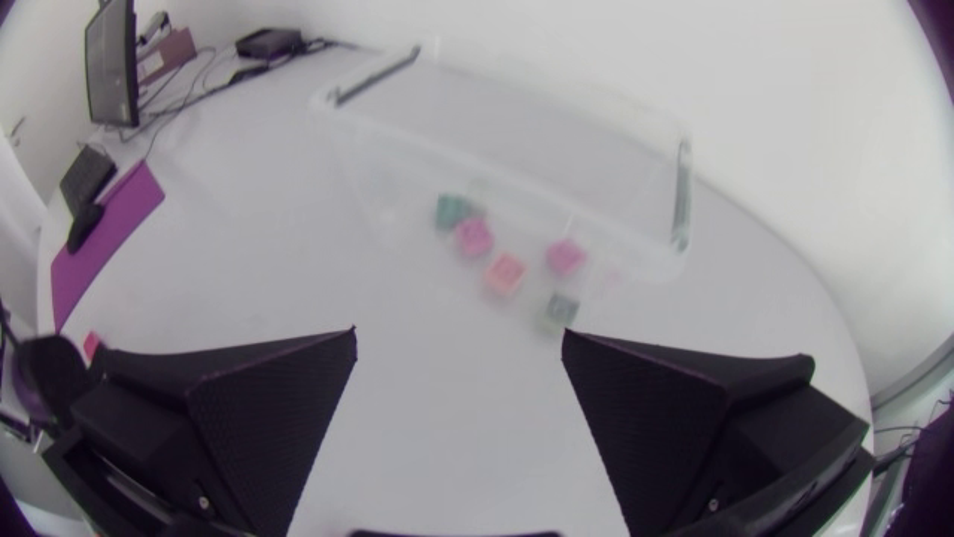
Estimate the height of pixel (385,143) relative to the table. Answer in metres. 0.172 meters
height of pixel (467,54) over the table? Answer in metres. 0.167 meters
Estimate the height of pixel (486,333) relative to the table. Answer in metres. 0.000 meters
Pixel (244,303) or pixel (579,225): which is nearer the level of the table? Pixel (244,303)
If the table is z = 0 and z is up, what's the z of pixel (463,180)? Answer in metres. 0.168 meters
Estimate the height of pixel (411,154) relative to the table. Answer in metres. 0.171 meters
